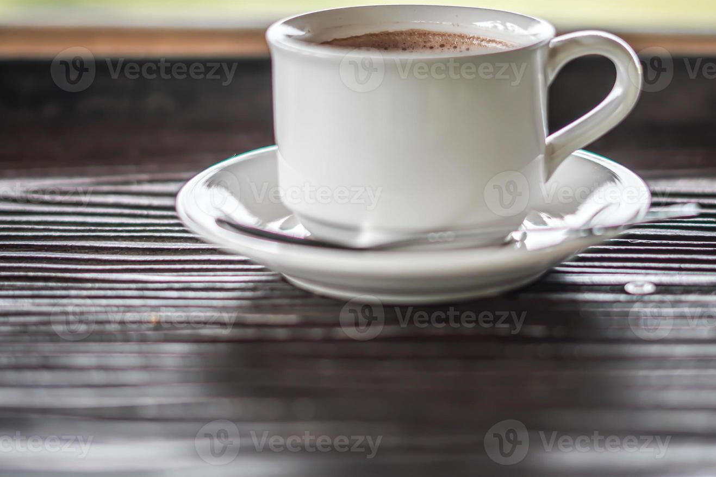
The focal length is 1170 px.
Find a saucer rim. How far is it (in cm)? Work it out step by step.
Location: (377, 260)
Edges: (192, 231), (646, 212)
Apparent size = sqrt((646 - 192)^2 + (231 - 212)^2) = 454 px
Actual size ≈ 12.8 cm
Distance from the camera = focal length * actual size / apparent size = 1170 * 12.8 / 454 = 33.0 cm
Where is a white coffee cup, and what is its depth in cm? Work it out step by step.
Location: (427, 120)
Edges: (276, 139), (637, 94)
Apparent size = sqrt((637 - 276)^2 + (139 - 94)^2) = 364 px
Actual size ≈ 11.1 cm
Distance from the camera = focal length * actual size / apparent size = 1170 * 11.1 / 364 = 35.7 cm
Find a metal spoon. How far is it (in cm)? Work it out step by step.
Location: (460, 235)
Edges: (217, 223), (700, 211)
Apparent size = sqrt((700 - 217)^2 + (223 - 211)^2) = 483 px
Actual size ≈ 14.7 cm
Distance from the camera = focal length * actual size / apparent size = 1170 * 14.7 / 483 = 35.6 cm
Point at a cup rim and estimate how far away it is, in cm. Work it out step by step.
Location: (338, 51)
Edges: (266, 35), (554, 32)
Apparent size = sqrt((554 - 266)^2 + (35 - 32)^2) = 288 px
Actual size ≈ 9.0 cm
Distance from the camera = focal length * actual size / apparent size = 1170 * 9.0 / 288 = 36.6 cm
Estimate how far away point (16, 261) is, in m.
0.38
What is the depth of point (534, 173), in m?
0.37
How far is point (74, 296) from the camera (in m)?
0.36
